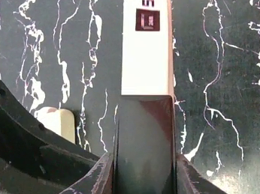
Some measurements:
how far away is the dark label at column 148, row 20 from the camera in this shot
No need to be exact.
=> ~16cm
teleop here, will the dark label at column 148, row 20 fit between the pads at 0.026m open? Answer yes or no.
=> yes
